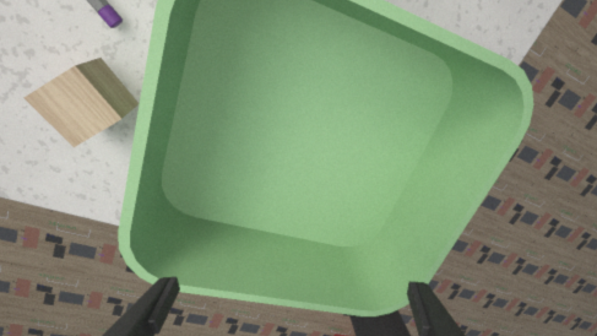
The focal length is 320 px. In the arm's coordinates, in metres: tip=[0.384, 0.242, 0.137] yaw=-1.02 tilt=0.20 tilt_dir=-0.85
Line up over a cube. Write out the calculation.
Cube: at (82, 101)
Where the gripper would land: (269, 136)
Error right in the image ≈ -0.114 m
Error up in the image ≈ 0.043 m
Image right, in the arm's axes = (cos(yaw), sin(yaw)) = (cos(-1.02), sin(-1.02)) = (0.523, -0.852)
Image up, in the arm's axes = (-sin(yaw), cos(yaw)) = (0.852, 0.523)
Move = error right × image right + error up × image up = -0.114 × (0.523, -0.852) + 0.043 × (0.852, 0.523) = (-0.023, 0.120) m
Goal = tip + move = (0.384, 0.242) + (-0.023, 0.120) = (0.361, 0.362) m
Length of the move = √((-0.023)² + 0.120²) = 0.122 m
Lined up to begin with (within 0.02 m)? 0.122 ≥ 0.02, so no
